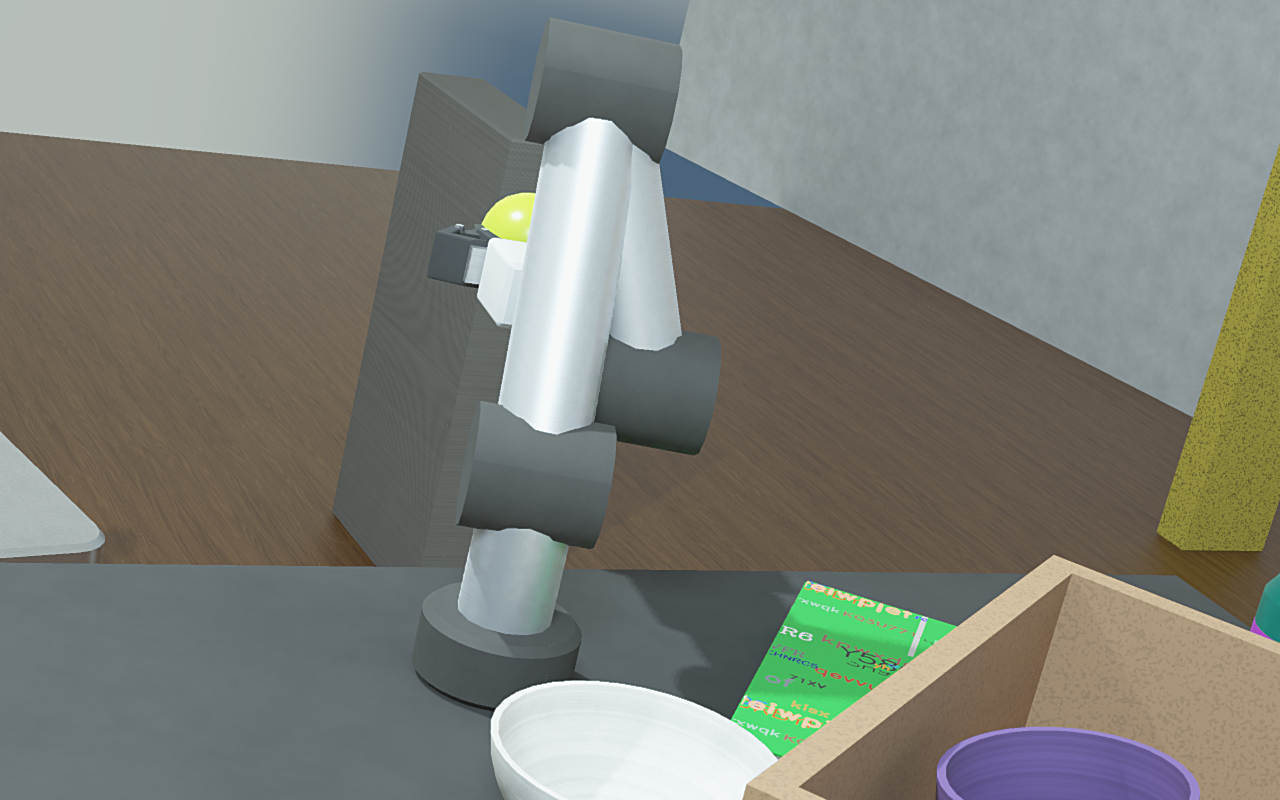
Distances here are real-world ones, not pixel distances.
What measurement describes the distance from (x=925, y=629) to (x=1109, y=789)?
1.357ft

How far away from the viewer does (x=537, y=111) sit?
1.128m

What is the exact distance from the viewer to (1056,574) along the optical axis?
97.9 centimetres

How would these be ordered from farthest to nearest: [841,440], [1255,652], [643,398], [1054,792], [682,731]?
[841,440], [643,398], [682,731], [1255,652], [1054,792]

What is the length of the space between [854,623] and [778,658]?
7.9 cm

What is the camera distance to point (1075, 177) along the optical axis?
17.730 feet

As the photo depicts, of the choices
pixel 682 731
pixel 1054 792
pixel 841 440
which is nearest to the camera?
pixel 1054 792

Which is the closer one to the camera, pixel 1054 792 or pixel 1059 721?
pixel 1054 792

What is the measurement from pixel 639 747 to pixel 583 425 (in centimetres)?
15.4

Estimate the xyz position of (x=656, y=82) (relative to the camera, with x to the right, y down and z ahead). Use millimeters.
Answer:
(8, -150, 1130)

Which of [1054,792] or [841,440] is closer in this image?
[1054,792]

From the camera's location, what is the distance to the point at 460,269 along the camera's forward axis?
133.2cm

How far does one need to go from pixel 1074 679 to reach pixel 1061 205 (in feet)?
14.915

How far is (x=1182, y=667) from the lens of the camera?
0.970 meters

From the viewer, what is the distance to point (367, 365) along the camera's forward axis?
350.0 centimetres

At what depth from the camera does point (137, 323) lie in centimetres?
420.5

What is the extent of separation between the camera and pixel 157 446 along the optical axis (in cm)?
369.1

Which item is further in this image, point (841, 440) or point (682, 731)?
point (841, 440)

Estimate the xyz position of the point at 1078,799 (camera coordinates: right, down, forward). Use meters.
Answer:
(0.157, 0.143, 0.861)

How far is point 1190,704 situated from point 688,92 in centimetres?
555.1

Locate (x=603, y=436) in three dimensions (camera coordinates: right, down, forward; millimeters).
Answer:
(-17, 17, 1118)

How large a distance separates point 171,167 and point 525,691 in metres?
4.323

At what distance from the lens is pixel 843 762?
78.2cm
